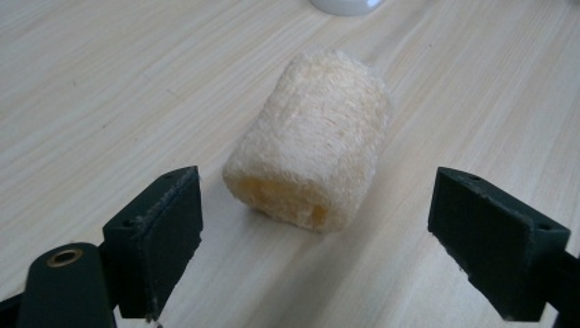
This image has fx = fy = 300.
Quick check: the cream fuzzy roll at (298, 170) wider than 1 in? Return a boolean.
True
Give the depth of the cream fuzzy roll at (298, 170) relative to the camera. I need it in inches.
Its depth is about 4.3 in.
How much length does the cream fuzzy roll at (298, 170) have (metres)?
0.086 m.
